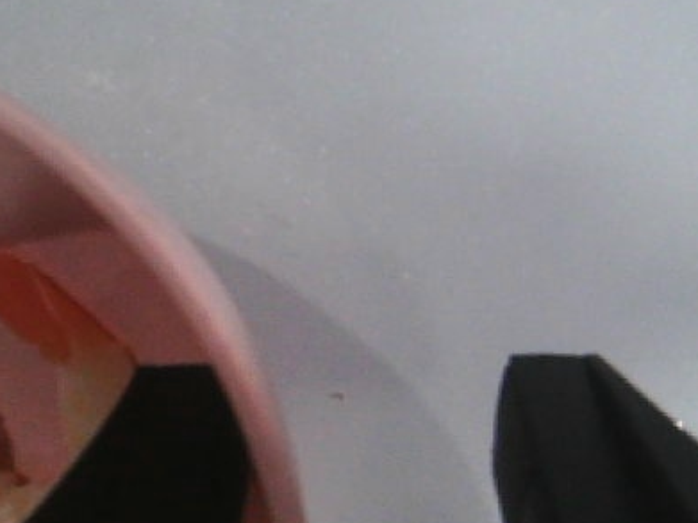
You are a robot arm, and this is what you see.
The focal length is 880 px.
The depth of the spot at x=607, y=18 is 0.141 metres.
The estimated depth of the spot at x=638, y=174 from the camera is 0.143 metres.
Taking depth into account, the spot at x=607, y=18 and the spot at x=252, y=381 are 0.081 metres apart.
